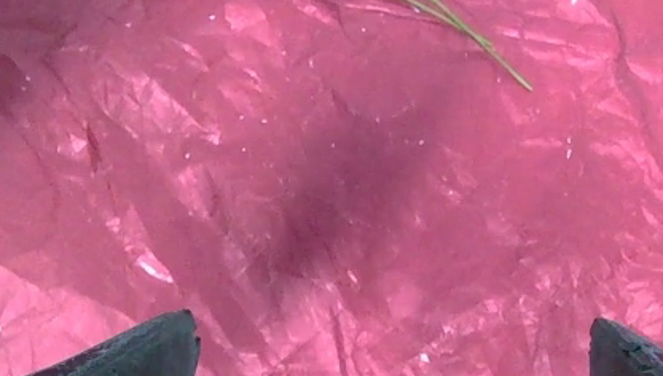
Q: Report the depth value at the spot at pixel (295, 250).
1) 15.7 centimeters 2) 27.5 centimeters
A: 2) 27.5 centimeters
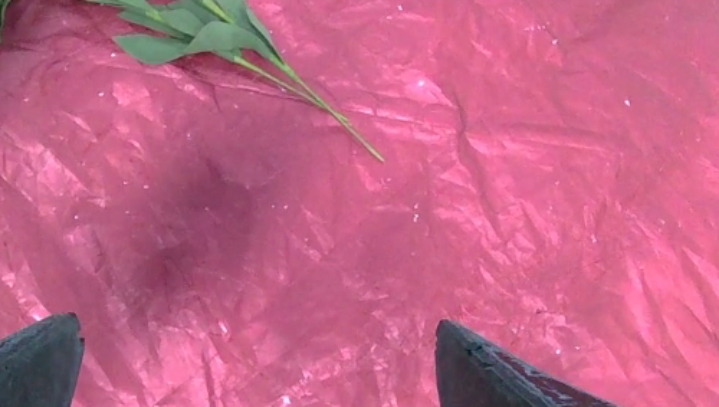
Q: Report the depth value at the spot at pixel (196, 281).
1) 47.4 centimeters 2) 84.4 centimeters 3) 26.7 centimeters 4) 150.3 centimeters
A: 3) 26.7 centimeters
